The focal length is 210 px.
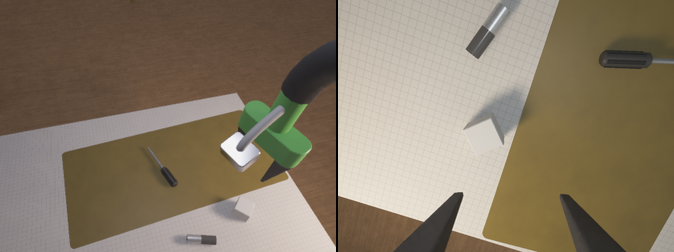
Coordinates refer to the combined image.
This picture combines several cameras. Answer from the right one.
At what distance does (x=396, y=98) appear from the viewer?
0.308 metres

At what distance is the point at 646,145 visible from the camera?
324 millimetres

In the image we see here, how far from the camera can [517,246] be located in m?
0.369

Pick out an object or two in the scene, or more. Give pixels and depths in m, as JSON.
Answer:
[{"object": "screwdriver", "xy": [630, 59], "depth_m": 0.274}, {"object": "battery", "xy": [489, 30], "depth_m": 0.266}]

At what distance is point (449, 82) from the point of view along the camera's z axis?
0.303 metres

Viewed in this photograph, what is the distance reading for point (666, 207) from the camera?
0.350 meters

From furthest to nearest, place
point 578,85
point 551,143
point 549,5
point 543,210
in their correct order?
point 543,210 > point 551,143 > point 578,85 > point 549,5

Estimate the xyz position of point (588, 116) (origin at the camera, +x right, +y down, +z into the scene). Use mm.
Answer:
(121, -13, 314)

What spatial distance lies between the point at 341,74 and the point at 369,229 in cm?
128.8

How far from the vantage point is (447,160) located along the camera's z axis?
1.087 ft

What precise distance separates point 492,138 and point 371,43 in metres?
0.208

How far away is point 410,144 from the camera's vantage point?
325mm

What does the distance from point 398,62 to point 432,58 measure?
0.048 m

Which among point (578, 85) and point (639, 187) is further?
point (639, 187)

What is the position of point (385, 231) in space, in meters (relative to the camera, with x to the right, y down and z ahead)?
(-0.700, 0.614, 1.247)

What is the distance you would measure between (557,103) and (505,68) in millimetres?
90

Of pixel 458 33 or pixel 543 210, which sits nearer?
pixel 458 33

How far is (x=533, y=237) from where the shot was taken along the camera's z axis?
1.199 ft
